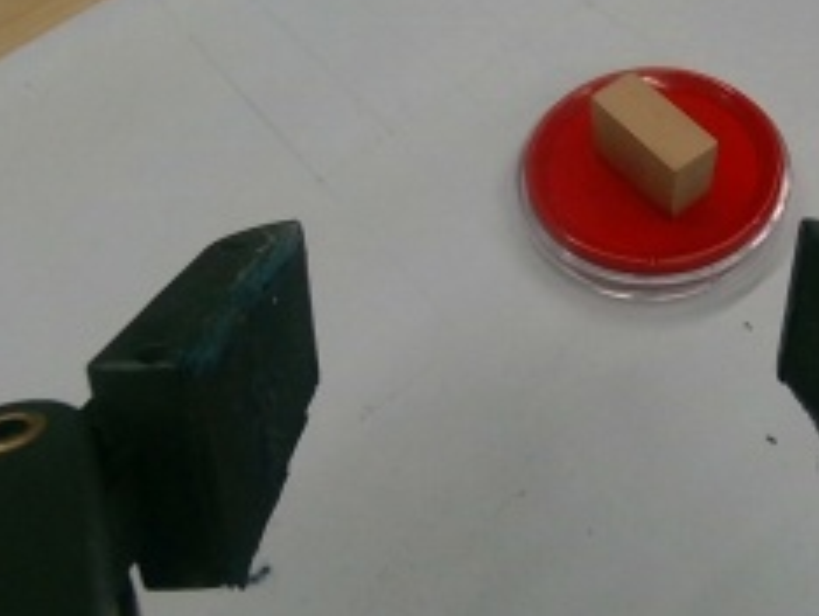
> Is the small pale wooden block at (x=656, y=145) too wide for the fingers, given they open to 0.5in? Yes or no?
Yes
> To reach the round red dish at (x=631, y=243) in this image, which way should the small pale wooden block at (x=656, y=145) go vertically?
Down
